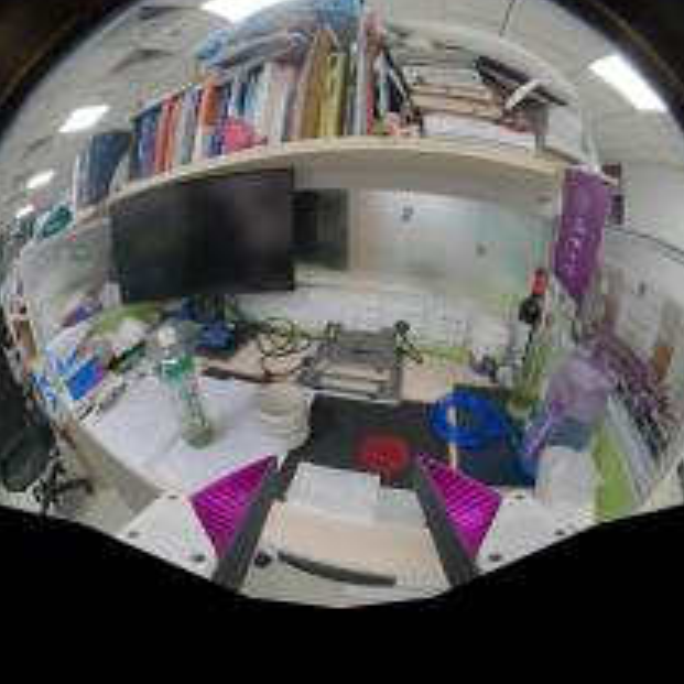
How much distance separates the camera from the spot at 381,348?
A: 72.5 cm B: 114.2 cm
A
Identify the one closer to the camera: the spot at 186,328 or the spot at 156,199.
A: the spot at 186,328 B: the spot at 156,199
B
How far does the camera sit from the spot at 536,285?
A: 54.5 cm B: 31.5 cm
A
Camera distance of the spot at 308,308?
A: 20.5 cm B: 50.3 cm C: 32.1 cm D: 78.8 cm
D
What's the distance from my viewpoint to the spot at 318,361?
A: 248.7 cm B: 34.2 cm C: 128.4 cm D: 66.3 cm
D
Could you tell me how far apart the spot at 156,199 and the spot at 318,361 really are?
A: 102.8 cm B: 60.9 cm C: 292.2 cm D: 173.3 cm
B
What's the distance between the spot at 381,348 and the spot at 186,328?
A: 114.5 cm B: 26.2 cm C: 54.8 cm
C
